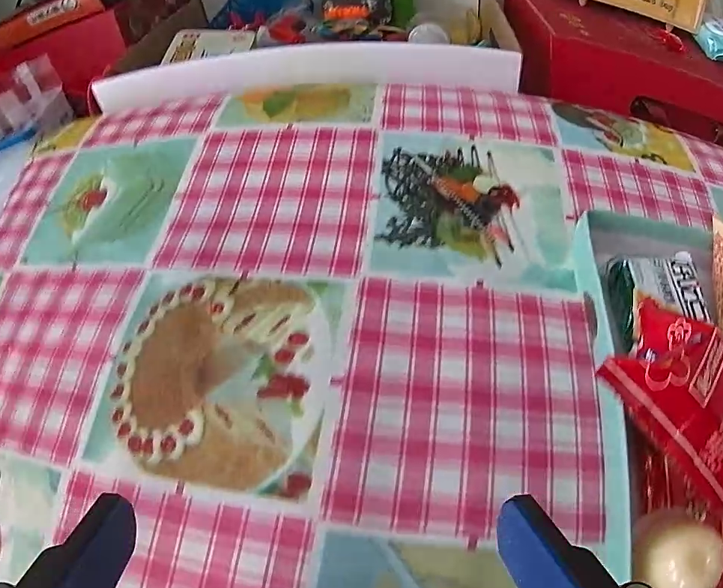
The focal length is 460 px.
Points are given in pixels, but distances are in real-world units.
1. Between the spot at pixel <241, 319> and the spot at pixel <59, 31>, what's the distance?
roughly 520mm
2. Is the spot at pixel <241, 319> nearer than 90mm to the camera or not? Reply YES or NO.
NO
3. Relative to the camera, is the spot at pixel <360, 502> nearer than the spot at pixel <78, 284>? Reply YES or NO.
YES
4. Is the spot at pixel <195, 454> less than 300mm from the camera? Reply YES or NO.
YES
5. Which of the two, the spot at pixel <496, 332> or the spot at pixel <59, 31>, is further from the camera?
The spot at pixel <59, 31> is farther.
6. Find the distance between the spot at pixel <39, 374> and the camera.
Close to 211mm.
